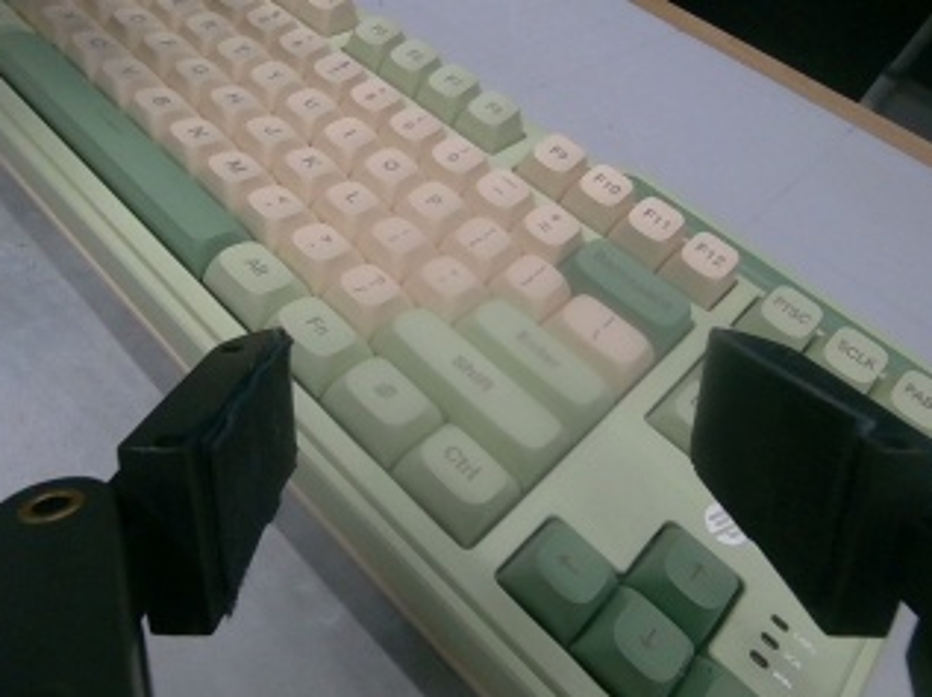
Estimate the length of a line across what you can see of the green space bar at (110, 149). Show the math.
Real size ~ 1.8 cm
Edge pixels: (91, 170), (136, 124)
Apparent size = sqrt((136 - 91)**2 + (170 - 124)**2) = 64 px
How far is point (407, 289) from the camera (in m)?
0.168
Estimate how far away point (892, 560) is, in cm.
7.0
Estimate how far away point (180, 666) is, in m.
0.125
